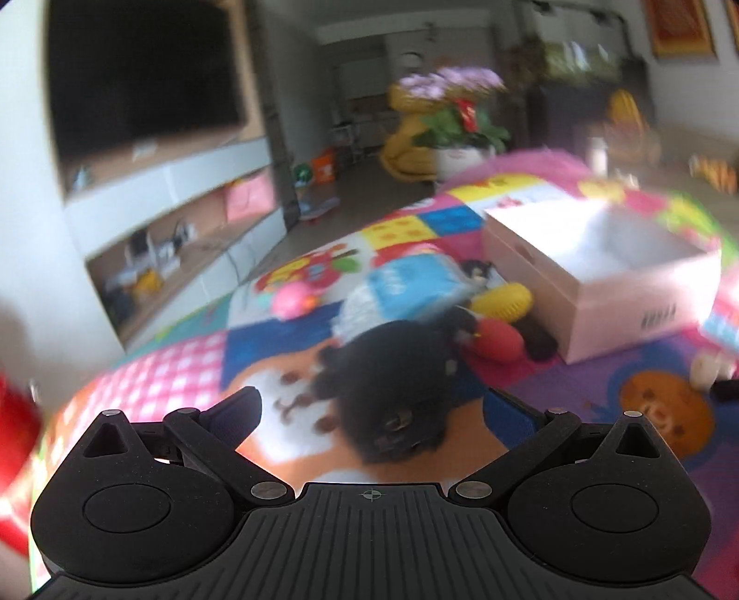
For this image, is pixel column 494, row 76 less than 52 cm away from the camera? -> no
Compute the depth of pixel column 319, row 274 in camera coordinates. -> 43.8 cm
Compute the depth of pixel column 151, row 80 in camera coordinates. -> 115.0 cm
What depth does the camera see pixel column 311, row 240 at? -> 223.2 cm
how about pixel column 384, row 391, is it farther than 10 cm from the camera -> yes
